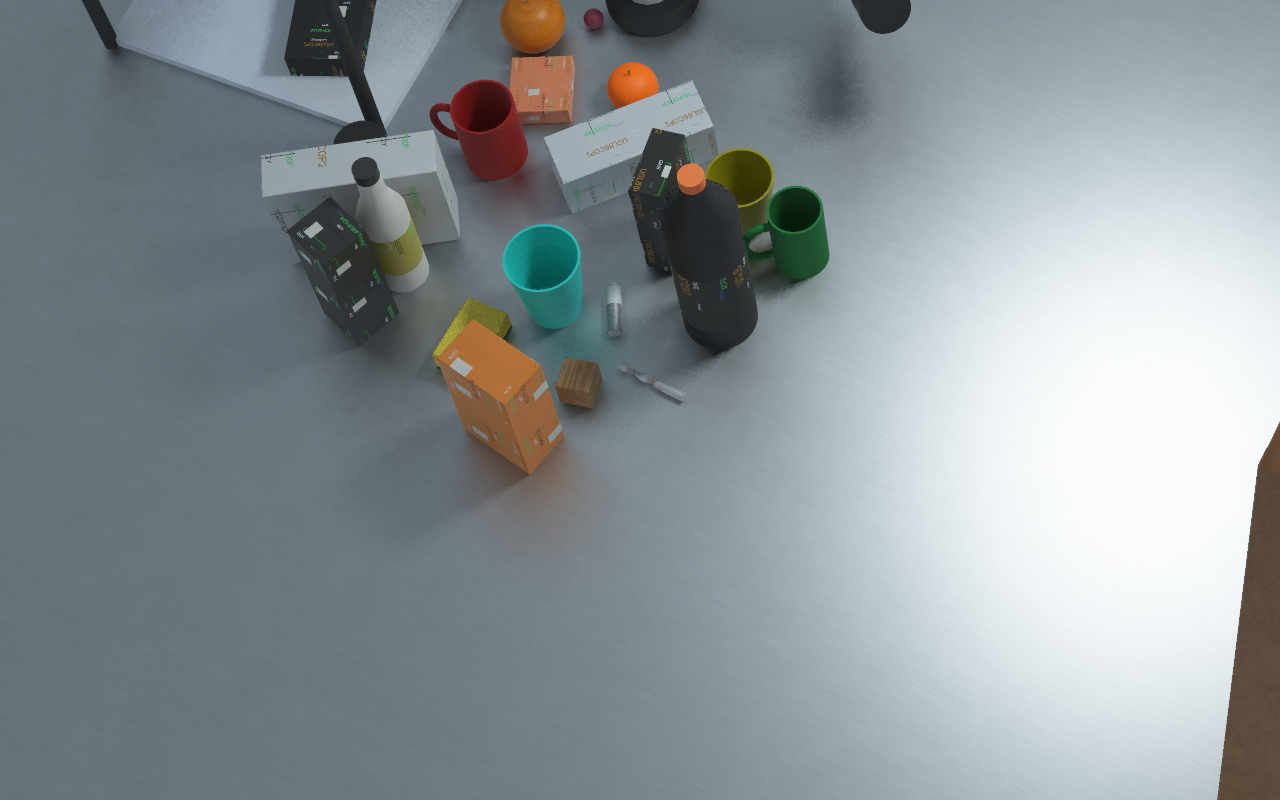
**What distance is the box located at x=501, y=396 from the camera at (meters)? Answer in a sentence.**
The distance from the camera to the box located at x=501, y=396 comes out to 3.24 meters.

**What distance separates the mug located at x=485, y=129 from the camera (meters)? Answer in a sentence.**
The distance between the lens and the mug located at x=485, y=129 is 3.61 meters.

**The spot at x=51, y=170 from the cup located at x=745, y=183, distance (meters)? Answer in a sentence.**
The spot at x=51, y=170 and the cup located at x=745, y=183 are 0.88 meters apart.

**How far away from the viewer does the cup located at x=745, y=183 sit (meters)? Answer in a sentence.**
The range from the camera to the cup located at x=745, y=183 is 3.49 meters.

